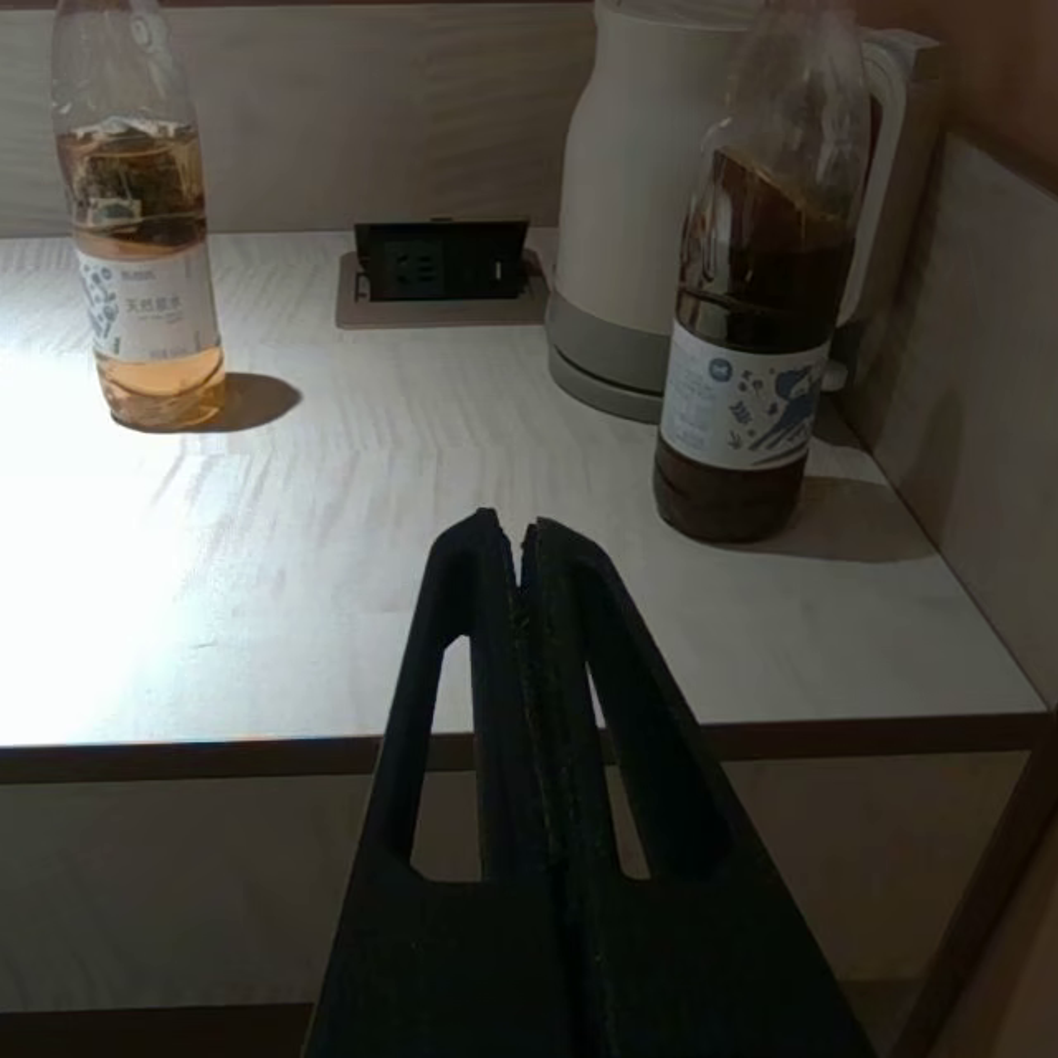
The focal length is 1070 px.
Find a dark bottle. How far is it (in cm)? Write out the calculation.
Location: (786, 151)
Edge pixels: (682, 256), (845, 281)
Size in pixels = √((845 - 682)² + (281 - 256)²) = 165 px
Actual size ≈ 6.2 cm
Depth = focal length · actual size / size in pixels = 1070 · 6.2 / 165 = 40.2 cm
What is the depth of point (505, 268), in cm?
68.9
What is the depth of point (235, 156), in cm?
75.6
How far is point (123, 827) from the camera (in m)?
0.398
